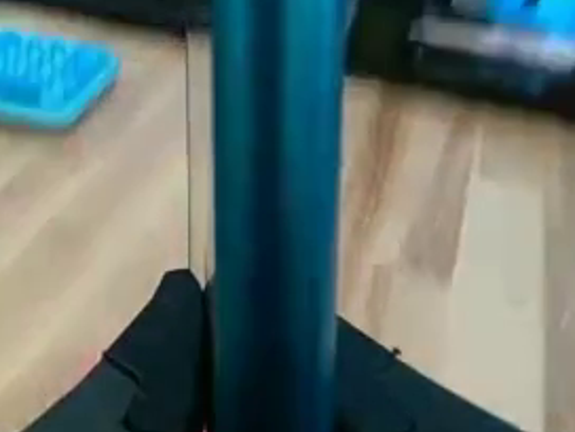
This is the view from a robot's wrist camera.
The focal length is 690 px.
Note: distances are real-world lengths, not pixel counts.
| range the spot at pixel (x=493, y=178) to the spot at pixel (x=343, y=267) | 0.15 metres |
| lens-to-spot at pixel (x=343, y=267) distance | 0.40 metres |
| lens-to-spot at pixel (x=134, y=363) distance | 0.07 metres |
| depth separation the spot at pixel (x=1, y=306) to the spot at pixel (x=455, y=176) | 0.16 metres |
| which nearer the spot at pixel (x=493, y=178) or the spot at pixel (x=292, y=337) | the spot at pixel (x=292, y=337) |
| the spot at pixel (x=324, y=185) depth | 0.06 metres |
| line length the spot at pixel (x=324, y=185) to the spot at pixel (x=134, y=363) | 0.03 metres |
